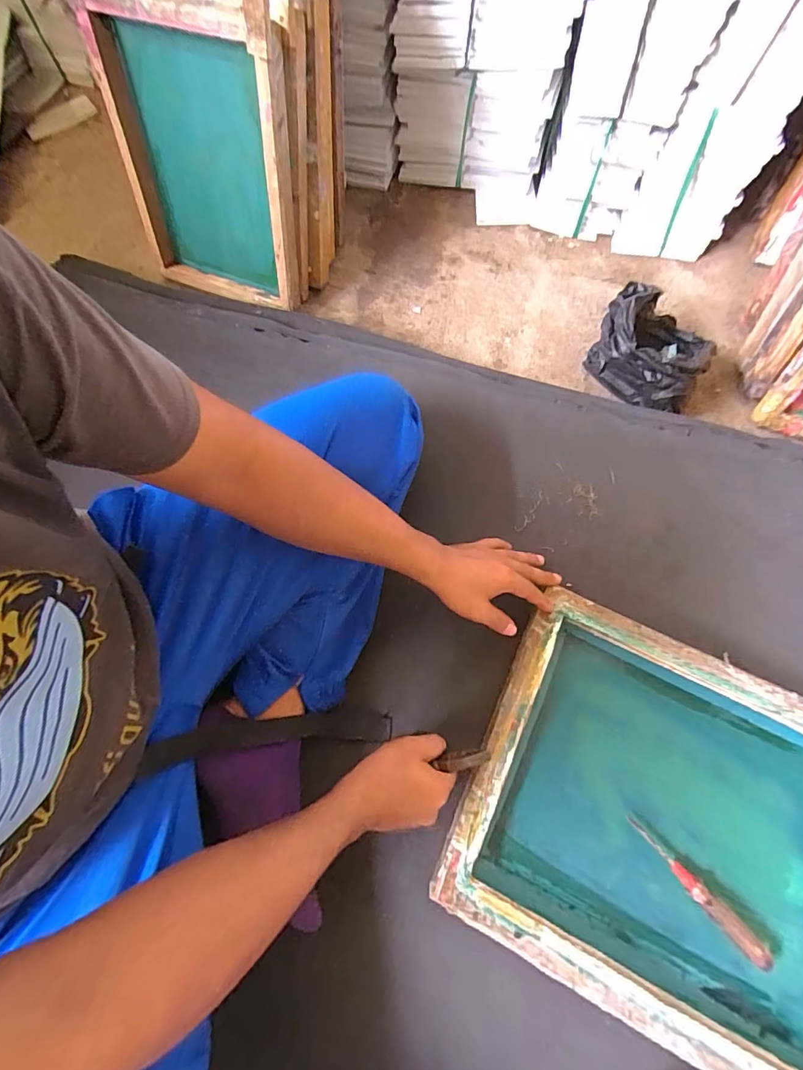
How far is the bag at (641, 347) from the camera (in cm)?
73.6
